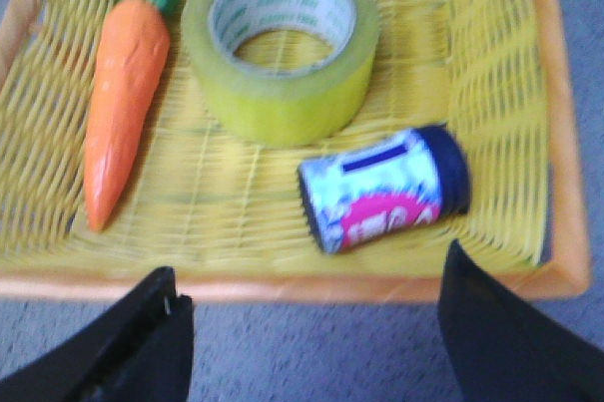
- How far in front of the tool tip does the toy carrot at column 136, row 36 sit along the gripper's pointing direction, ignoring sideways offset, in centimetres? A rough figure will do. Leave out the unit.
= 21
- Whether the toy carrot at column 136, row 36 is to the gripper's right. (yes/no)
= No.
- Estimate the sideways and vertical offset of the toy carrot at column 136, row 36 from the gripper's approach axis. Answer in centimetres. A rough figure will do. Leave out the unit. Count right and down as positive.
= [-10, -4]
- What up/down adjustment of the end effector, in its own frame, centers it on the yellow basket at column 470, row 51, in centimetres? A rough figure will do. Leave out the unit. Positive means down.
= -3
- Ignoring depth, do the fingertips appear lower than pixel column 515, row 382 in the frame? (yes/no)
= No.
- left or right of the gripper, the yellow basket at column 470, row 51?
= right
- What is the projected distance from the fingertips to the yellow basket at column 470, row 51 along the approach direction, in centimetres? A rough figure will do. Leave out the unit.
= 21
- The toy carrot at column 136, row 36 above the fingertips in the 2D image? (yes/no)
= Yes.
